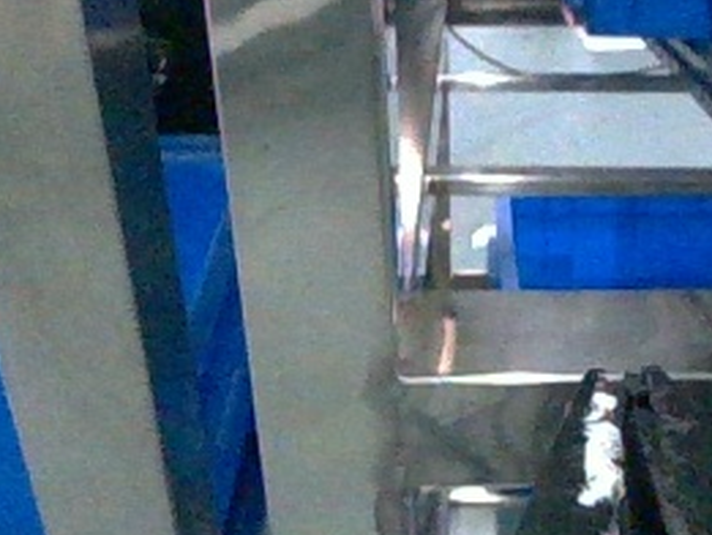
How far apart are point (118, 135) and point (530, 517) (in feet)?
0.647

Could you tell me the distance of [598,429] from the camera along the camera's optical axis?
88 mm

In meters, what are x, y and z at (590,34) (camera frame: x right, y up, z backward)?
(0.150, 0.150, -0.689)

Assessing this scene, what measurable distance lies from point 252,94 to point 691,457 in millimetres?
174

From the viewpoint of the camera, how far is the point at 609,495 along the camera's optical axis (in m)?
0.080

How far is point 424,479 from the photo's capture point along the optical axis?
0.291m

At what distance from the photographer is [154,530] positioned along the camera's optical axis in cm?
31.9

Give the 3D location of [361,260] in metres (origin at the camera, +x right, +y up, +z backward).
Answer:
(0.002, 0.002, -0.262)

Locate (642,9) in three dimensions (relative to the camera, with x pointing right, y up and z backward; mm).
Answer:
(176, 159, -656)

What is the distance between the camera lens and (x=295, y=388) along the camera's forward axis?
0.282 m

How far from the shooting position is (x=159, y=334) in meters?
0.294

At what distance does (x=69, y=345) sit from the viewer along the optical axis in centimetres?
28.4

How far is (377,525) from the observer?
302mm

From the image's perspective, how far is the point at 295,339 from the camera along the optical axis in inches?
10.79
